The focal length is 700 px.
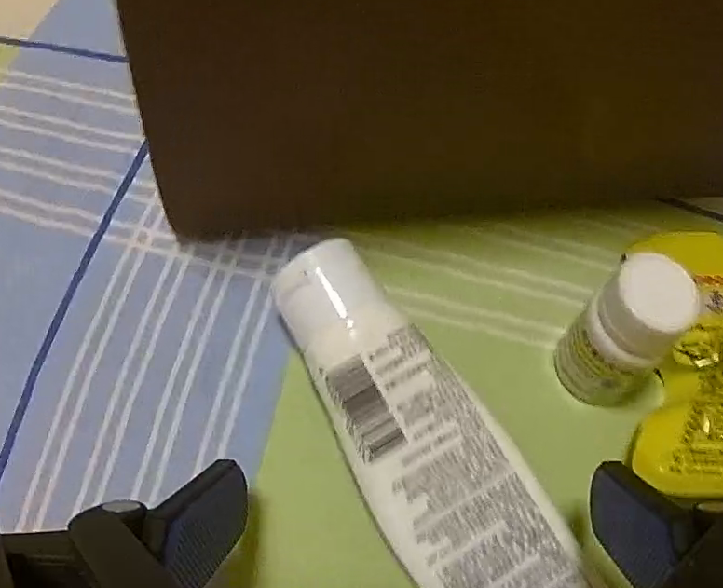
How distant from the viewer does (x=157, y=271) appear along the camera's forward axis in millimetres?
210

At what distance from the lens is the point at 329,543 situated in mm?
175

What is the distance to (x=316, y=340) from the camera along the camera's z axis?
7.08 inches

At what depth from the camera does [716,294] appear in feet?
0.673

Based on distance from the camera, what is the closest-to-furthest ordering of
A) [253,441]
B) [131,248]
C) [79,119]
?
1. [253,441]
2. [131,248]
3. [79,119]

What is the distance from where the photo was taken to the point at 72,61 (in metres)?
0.248

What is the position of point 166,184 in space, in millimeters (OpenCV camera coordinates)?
(-55, -31, 187)

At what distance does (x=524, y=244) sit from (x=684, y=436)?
8.3cm

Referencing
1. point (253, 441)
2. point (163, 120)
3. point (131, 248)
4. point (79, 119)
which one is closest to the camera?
point (163, 120)

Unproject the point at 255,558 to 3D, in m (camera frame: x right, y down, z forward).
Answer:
(-0.029, 0.069, 0.171)

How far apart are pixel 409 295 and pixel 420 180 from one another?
36 millimetres

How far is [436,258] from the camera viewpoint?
0.221 m

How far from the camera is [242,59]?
0.150 metres

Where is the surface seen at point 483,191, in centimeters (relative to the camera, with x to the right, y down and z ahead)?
(3.8, -3.3, 21.7)

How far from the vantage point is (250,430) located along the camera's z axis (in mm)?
188

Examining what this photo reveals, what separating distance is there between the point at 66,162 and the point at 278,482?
0.437ft

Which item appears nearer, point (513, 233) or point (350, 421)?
point (350, 421)

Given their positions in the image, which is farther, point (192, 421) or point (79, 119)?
point (79, 119)

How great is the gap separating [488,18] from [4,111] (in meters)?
0.187

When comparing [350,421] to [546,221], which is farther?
[546,221]

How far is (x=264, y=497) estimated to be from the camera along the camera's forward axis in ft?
0.589

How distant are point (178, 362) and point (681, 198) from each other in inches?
7.29

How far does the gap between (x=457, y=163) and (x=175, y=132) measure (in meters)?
0.081
